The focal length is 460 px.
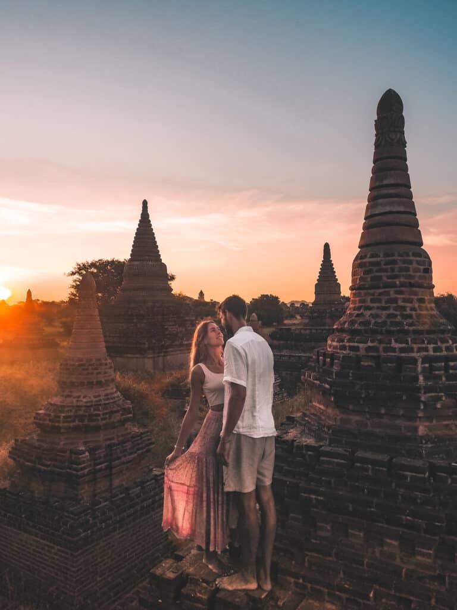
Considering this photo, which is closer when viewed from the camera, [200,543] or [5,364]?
[200,543]

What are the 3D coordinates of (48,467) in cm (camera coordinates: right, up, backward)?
(-314, -284, -809)

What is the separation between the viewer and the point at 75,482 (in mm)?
7855

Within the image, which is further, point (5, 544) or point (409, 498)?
point (5, 544)

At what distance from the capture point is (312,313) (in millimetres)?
21484

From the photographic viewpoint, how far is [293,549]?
5086 mm

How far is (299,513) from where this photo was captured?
523cm

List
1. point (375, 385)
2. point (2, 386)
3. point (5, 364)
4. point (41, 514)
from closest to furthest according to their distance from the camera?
point (375, 385)
point (41, 514)
point (2, 386)
point (5, 364)

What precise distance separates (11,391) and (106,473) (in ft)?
38.5

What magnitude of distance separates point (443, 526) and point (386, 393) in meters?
1.45

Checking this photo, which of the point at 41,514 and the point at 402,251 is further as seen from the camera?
the point at 41,514

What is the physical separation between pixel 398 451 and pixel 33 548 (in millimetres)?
6331

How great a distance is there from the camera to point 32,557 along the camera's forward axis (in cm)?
780

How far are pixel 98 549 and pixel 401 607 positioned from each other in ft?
16.7

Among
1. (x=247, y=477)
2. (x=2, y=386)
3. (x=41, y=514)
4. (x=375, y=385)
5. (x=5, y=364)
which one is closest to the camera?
(x=247, y=477)

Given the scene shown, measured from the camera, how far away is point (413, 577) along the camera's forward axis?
4434 millimetres

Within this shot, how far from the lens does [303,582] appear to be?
4836mm

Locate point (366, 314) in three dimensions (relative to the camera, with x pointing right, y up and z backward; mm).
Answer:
(1759, -118, -5918)

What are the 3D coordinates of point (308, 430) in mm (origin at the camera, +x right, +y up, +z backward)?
(1044, -1642, -6047)

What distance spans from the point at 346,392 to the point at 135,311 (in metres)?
15.9

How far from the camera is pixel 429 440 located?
510 cm

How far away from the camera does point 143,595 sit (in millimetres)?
5242

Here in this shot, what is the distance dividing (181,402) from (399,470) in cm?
1347
